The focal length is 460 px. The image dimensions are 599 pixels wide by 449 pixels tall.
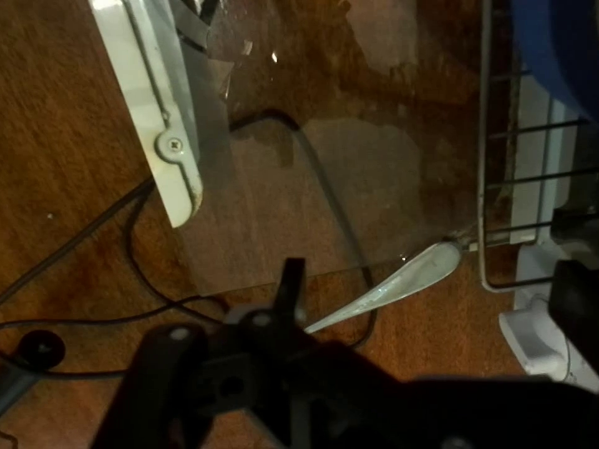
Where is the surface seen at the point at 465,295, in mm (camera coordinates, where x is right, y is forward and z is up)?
(107, 286, -46)

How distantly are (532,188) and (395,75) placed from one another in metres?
0.085

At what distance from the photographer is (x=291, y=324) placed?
115mm

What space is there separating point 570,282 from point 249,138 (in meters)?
0.159

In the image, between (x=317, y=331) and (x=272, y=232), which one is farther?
(x=317, y=331)

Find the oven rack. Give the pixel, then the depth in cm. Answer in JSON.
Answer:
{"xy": [482, 186], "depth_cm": 23.4}

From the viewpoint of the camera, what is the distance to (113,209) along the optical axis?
0.255 m

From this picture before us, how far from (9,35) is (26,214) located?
0.091 m

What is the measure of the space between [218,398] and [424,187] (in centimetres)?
17.0

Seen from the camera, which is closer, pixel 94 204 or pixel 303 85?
pixel 303 85

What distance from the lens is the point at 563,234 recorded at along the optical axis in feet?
0.708

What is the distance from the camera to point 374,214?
0.837ft

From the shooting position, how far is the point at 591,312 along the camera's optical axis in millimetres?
127

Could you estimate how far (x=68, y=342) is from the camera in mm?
303

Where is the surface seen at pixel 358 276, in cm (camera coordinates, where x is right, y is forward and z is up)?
(3.6, 27.7, -3.2)

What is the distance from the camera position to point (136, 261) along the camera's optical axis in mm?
273

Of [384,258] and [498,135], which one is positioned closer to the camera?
[498,135]

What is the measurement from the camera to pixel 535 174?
0.678 ft
